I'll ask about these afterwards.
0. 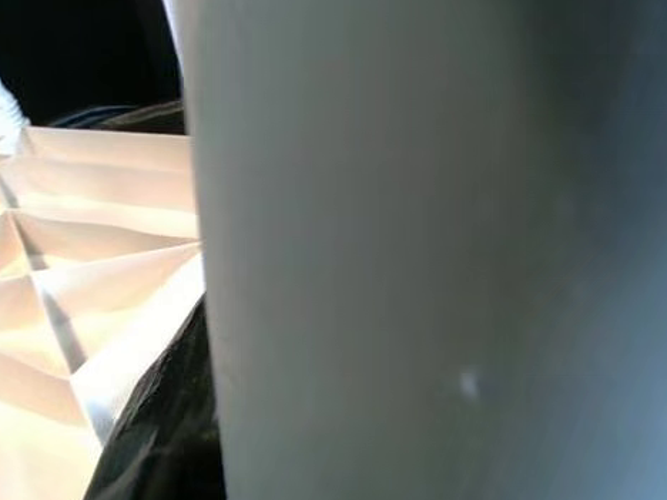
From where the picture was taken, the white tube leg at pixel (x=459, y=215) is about 54 mm away.
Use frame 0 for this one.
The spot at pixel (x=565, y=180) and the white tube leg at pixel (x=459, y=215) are 10 mm apart.
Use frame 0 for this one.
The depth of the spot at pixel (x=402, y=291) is 58 mm.
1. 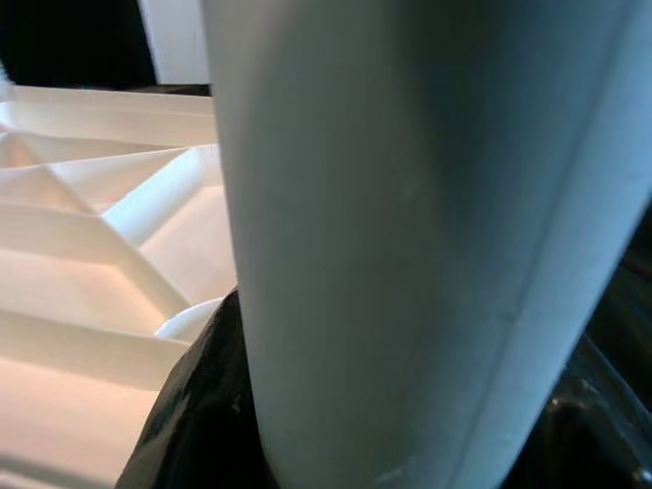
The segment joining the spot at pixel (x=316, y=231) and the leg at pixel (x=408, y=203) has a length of 12 mm.
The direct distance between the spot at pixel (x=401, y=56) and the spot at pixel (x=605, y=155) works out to 27 mm.
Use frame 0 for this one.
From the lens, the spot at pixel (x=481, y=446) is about 62 mm away.
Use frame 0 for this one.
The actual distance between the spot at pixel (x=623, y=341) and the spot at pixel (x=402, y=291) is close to 23 mm.
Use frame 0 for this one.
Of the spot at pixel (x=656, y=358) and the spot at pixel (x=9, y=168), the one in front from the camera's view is the spot at pixel (x=656, y=358).
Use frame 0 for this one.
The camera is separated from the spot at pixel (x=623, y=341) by 58 mm.
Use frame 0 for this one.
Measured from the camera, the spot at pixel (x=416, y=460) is 64 mm away.
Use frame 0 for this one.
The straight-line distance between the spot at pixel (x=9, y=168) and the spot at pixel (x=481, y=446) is 428 mm.
